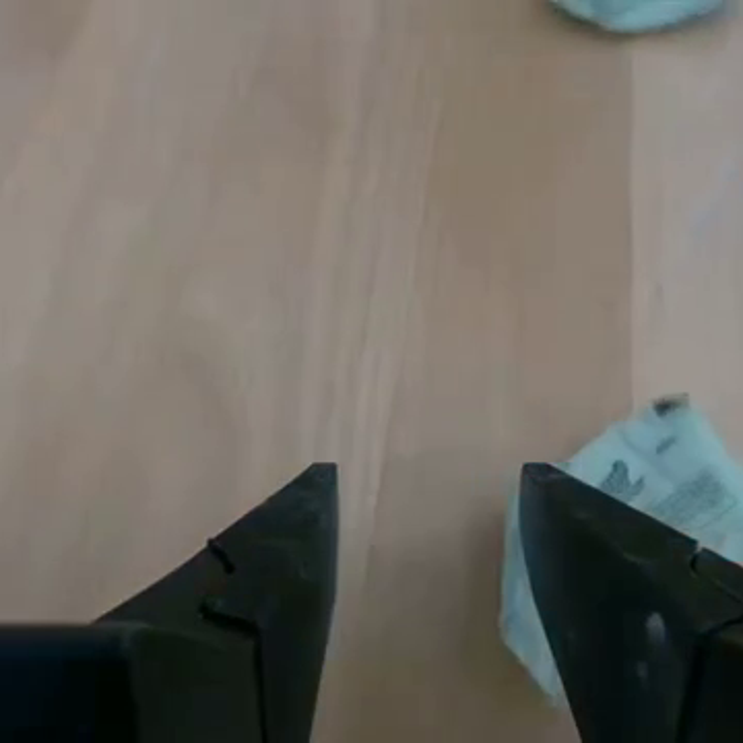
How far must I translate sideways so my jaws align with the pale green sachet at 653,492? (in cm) 4.4 cm to the right
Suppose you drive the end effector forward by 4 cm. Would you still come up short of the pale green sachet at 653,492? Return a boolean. False
